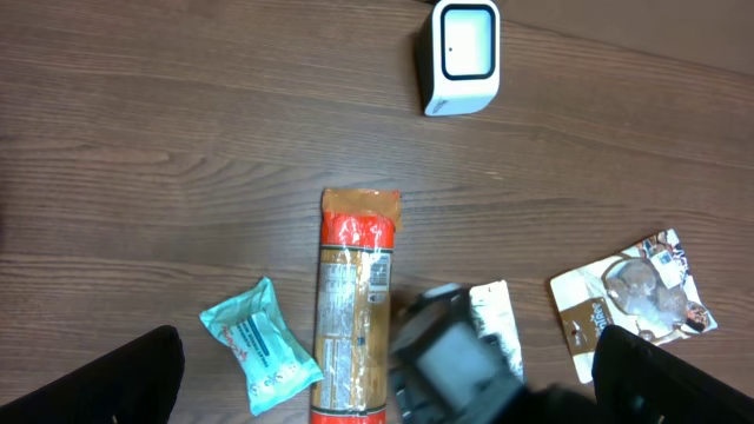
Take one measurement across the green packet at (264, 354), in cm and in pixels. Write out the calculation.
Physical span ≈ 12.7 cm
Edge pixels: (233, 297), (289, 398)
Span in pixels = √((289 - 233)² + (398 - 297)²) = 115 px
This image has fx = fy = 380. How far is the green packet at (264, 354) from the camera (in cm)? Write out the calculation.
Distance = focal length · physical span / span in pixels = 380 · 12.7 / 115 = 42.0 cm
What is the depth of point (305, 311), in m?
0.46
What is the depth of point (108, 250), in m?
0.41
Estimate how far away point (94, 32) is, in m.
0.43
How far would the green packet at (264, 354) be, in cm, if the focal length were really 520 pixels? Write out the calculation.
Distance = focal length · physical span / span in pixels = 520 · 12.7 / 115 = 57.4 cm
